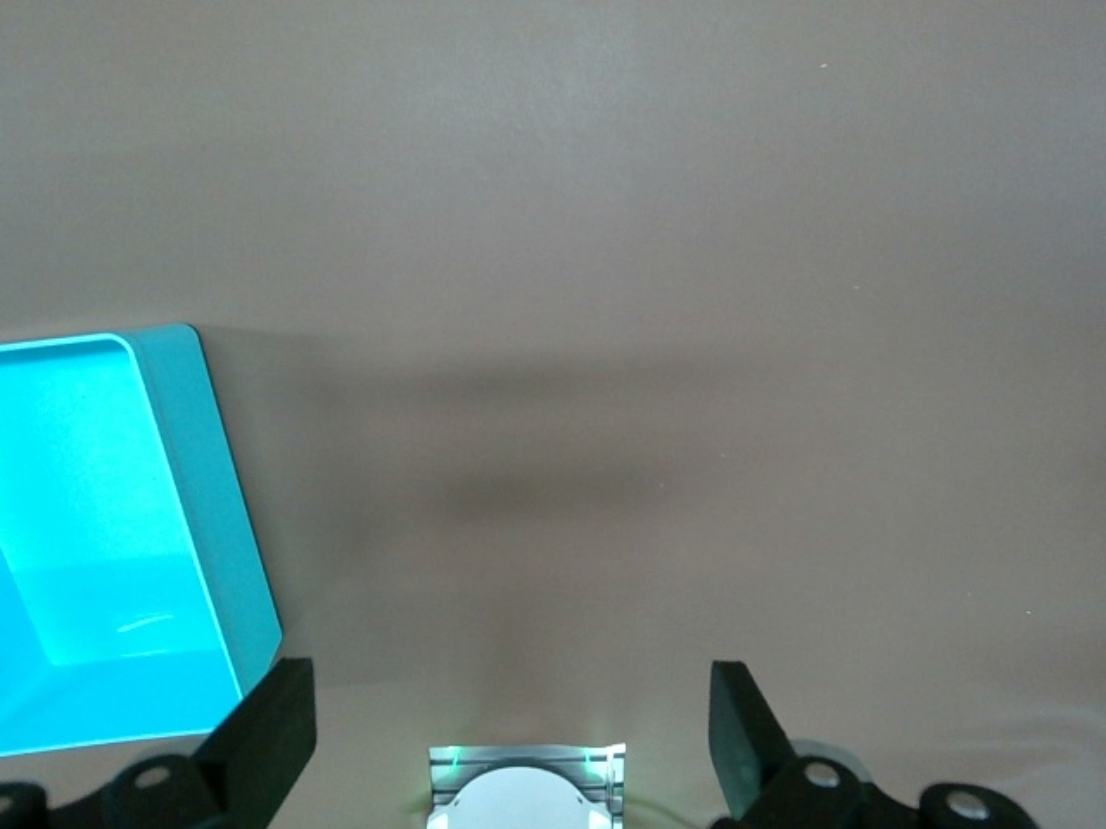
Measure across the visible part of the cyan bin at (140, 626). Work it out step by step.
Actual size ≈ 33.2 cm
Edges: (99, 334), (145, 738)
Apparent size = √((145 − 99)² + (738 − 334)²) = 407 px
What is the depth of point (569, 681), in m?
0.646
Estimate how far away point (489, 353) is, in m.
0.545
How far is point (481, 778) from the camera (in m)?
0.660
